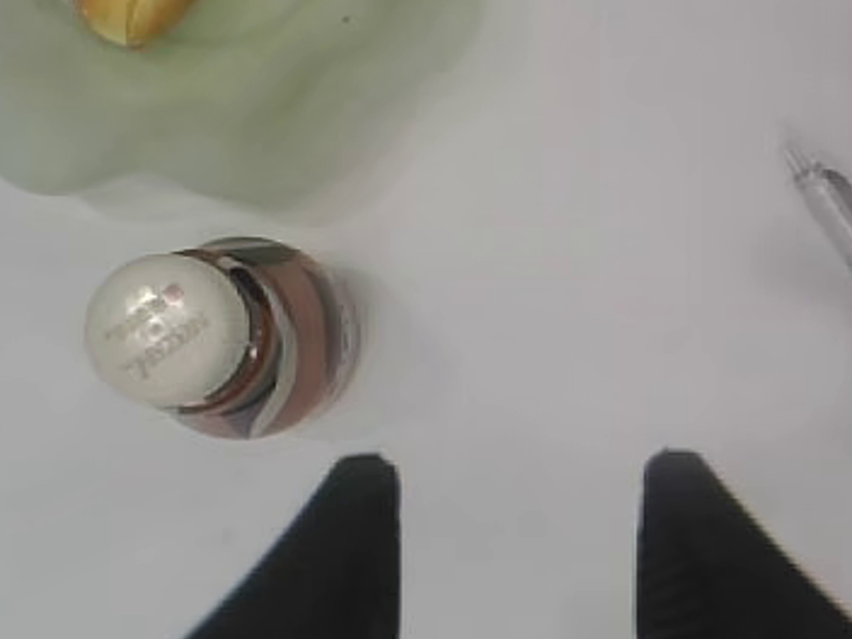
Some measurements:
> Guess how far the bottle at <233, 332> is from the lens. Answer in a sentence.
From where the picture was taken, the bottle at <233, 332> is about 25.4 cm away.
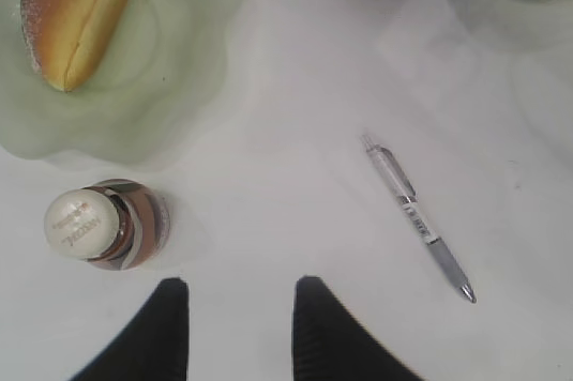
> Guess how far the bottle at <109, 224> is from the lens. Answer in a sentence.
From where the picture was taken, the bottle at <109, 224> is about 24.4 cm away.
